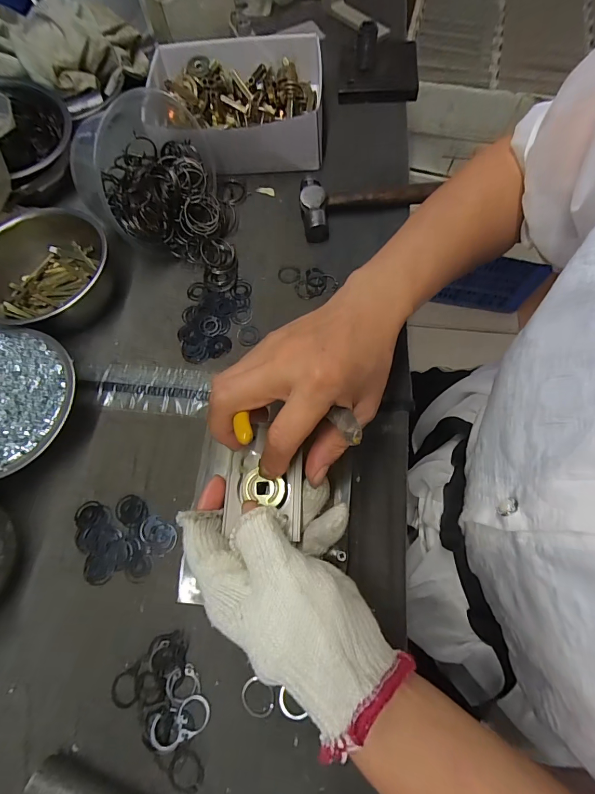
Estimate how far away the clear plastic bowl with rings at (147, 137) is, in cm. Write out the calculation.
Edge pixels: (138, 87), (215, 198)
Actual size ≈ 14.3 cm
Size in the image = √((215 − 138)² + (198 − 87)²) = 135 px
Focal length ≈ 370 px
Depth = focal length × actual size ÷ size in the image = 370 × 14.3 ÷ 135 = 39.2 cm
